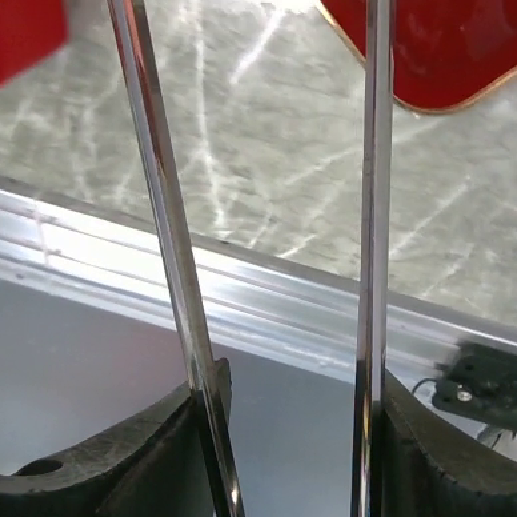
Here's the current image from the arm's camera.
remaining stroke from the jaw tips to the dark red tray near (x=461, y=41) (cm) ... 15.6
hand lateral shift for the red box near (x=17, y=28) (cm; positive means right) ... -12.7
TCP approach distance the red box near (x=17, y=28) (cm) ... 15.9
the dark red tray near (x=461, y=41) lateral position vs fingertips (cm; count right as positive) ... 6.9
